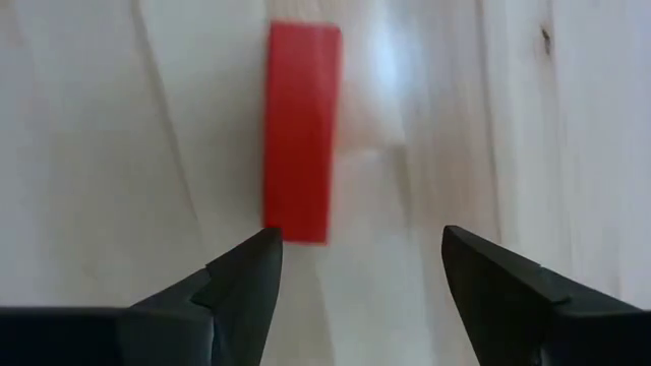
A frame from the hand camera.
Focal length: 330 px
Lining up with the block at x=301, y=132 — what's the left/right and up/down move for the gripper?
=> 2.0 centimetres left, 3.3 centimetres up
Estimate how much forward motion is left before the fingertips come level with the block at x=301, y=132.
=> 1.4 centimetres
